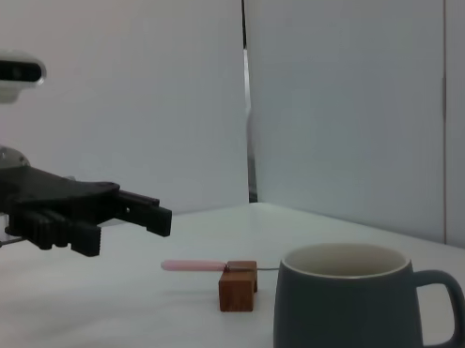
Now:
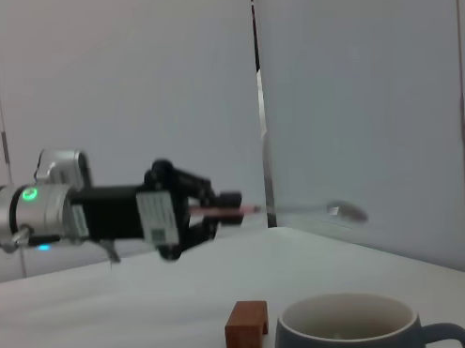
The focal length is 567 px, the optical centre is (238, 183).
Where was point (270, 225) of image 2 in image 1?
[251, 201]
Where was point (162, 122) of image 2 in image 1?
[150, 94]
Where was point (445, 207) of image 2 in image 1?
[424, 182]
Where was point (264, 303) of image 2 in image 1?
[254, 263]
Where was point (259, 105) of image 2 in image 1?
[245, 82]
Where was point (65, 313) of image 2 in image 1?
[56, 273]
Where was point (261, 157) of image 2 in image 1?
[246, 133]
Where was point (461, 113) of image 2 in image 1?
[443, 91]
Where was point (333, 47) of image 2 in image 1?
[322, 26]
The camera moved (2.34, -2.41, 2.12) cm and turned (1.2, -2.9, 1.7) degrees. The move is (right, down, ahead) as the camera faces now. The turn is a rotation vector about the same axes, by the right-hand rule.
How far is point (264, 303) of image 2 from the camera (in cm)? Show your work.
In image 1: (254, 263)
Lens distortion: small
With the camera's turn undone = (254, 263) rotated by (-1.2, 2.9, -1.7) degrees = (285, 274)
Parallax in y = 274 - 303 = -29 px
Pixels from centre = 274 - 183 = 91 px
Depth = (focal length * move down - pixels from centre * move ahead) / parallax = (567 * (-2.41) - 91 * 2.12) / (-29) = (-1366.47 - 192.92) / (-29) = -1559.39 / (-29) = 53.8 cm
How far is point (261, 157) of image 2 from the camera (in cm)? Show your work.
In image 1: (246, 133)
Lens distortion: small
With the camera's turn undone = (246, 133) rotated by (-1.2, 2.9, -1.7) degrees = (273, 144)
Parallax in y = 144 - 157 = -13 px
Pixels from centre = 144 - 183 = -39 px
Depth = (focal length * move down - pixels from centre * move ahead) / parallax = (567 * (-2.41) - (-39) * 2.12) / (-13) = (-1366.47 - (-82.68)) / (-13) = -1283.79 / (-13) = 98.8 cm
